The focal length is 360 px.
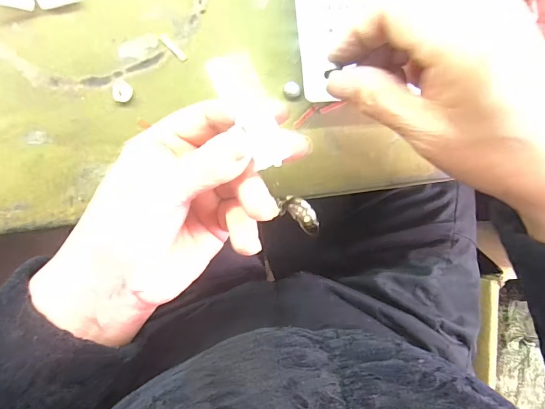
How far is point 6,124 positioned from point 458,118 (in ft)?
0.826

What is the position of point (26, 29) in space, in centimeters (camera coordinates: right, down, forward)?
(-15.4, -11.0, 22.3)

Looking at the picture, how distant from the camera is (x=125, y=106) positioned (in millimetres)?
227

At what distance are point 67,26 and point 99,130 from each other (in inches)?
2.77

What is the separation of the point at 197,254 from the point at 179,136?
6.5cm

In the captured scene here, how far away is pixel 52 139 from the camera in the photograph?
221mm

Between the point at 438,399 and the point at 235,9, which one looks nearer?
the point at 438,399

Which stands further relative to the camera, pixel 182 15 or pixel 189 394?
pixel 182 15

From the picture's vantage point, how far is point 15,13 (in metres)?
0.220

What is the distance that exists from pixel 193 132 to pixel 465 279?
1.124 ft

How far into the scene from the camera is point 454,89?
13.9 centimetres

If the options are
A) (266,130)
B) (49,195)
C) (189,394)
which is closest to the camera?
(189,394)

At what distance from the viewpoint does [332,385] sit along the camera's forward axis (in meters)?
0.151

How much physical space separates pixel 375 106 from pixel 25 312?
0.627 feet

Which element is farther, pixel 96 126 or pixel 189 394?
pixel 96 126

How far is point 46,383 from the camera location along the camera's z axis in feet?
0.572

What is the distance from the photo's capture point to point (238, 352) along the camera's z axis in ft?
0.532

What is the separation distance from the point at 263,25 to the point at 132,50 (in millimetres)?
88

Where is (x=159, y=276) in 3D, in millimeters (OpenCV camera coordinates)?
(-60, 38, 188)

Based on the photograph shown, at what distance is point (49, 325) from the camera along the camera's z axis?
0.554 feet

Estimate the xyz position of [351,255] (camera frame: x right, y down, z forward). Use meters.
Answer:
(0.088, 0.057, 0.397)

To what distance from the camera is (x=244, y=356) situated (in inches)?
6.23

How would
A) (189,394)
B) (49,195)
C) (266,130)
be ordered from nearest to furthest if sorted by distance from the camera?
(189,394) → (266,130) → (49,195)
